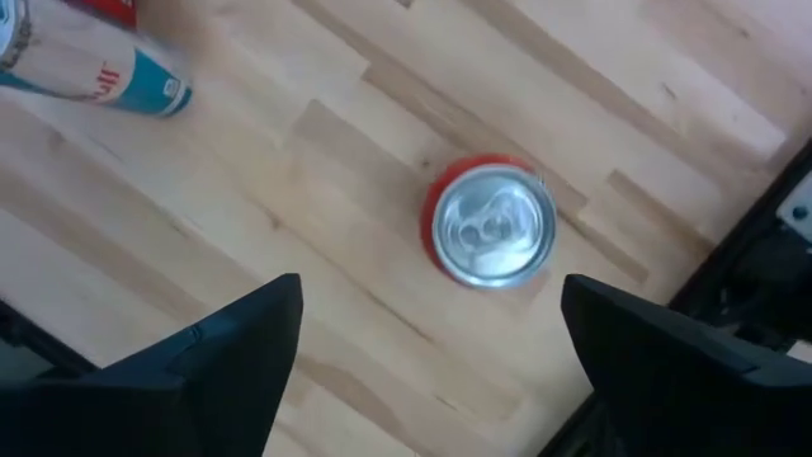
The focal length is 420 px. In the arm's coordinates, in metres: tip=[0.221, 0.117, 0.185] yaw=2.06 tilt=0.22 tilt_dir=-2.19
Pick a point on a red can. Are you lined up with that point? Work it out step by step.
Red can: pixel (489, 207)
Where the gripper would land: (445, 241)
Gap right in the image: about 0.018 m
Gap up in the image: about 0.015 m
Image right, in the arm's axes = (cos(yaw), sin(yaw)) = (cos(2.06), sin(2.06)) = (-0.470, 0.883)
Image up, in the arm's axes = (-sin(yaw), cos(yaw)) = (-0.883, -0.470)
Move = gap right * image right + gap up * image up = 0.018 * (-0.470, 0.883) + 0.015 * (-0.883, -0.470) = (-0.022, 0.009) m
Target = tip + move = (0.221, 0.117) + (-0.022, 0.009) = (0.199, 0.126) m
Length of the move = sqrt((-0.022)^2 + 0.009^2) = 0.024 m
Lined up (within 0.02 m)? 0.024 >= 0.02, so no
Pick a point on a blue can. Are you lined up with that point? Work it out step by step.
Blue can: pixel (74, 59)
Where the gripper would land: (445, 241)
Gap right in the image: about -0.179 m
Gap up in the image: about 0.083 m
Image right, in the arm's axes = (cos(yaw), sin(yaw)) = (cos(2.06), sin(2.06)) = (-0.470, 0.883)
Image up, in the arm's axes = (-sin(yaw), cos(yaw)) = (-0.883, -0.470)
Move = gap right * image right + gap up * image up = -0.179 * (-0.470, 0.883) + 0.083 * (-0.883, -0.470) = (0.011, -0.197) m
Target = tip + move = (0.221, 0.117) + (0.011, -0.197) = (0.232, -0.080) m
Length of the move = sqrt(0.011^2 + (-0.197)^2) = 0.197 m
Lined up (within 0.02 m)? 0.197 >= 0.02, so no
